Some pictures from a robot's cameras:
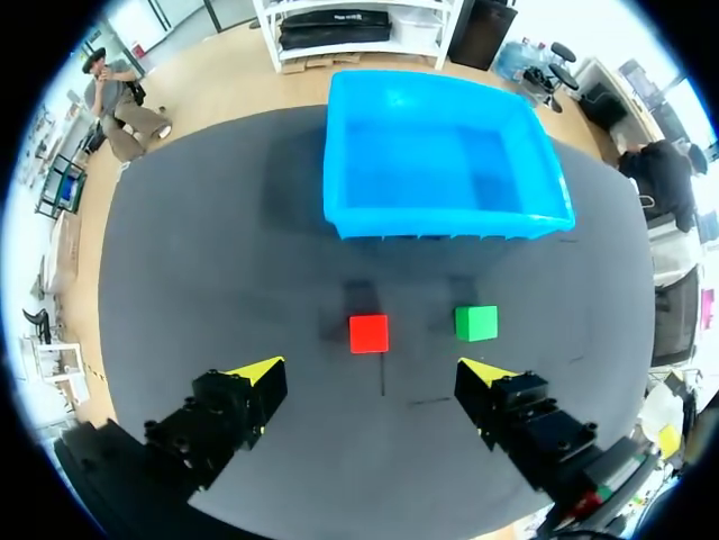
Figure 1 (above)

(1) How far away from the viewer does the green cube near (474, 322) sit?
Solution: 0.19 meters
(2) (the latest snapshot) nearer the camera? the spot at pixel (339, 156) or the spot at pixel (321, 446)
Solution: the spot at pixel (339, 156)
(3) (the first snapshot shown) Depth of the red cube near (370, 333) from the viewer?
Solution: 0.18 meters
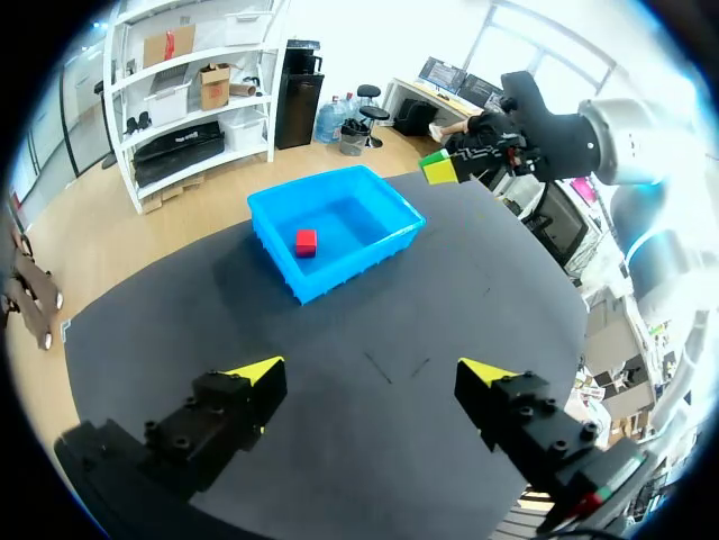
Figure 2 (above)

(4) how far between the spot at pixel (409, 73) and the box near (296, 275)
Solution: 2.91 meters
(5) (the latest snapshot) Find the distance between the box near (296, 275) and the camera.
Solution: 0.25 meters
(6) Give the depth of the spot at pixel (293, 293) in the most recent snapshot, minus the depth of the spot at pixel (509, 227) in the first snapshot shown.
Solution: 0.12 meters
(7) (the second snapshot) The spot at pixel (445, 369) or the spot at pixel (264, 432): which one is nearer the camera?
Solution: the spot at pixel (264, 432)
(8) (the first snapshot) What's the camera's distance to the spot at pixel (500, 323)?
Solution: 0.21 meters
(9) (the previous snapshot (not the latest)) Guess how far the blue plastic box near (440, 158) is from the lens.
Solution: 0.23 meters
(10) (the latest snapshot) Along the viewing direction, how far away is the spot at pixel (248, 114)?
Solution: 1.29 meters
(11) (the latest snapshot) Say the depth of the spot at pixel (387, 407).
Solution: 0.26 meters
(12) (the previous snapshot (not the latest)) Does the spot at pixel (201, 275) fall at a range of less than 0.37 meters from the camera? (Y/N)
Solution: Y
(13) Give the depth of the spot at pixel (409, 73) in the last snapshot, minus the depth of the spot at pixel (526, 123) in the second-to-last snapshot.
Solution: 1.76 meters
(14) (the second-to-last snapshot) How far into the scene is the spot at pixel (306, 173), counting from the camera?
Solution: 0.23 meters
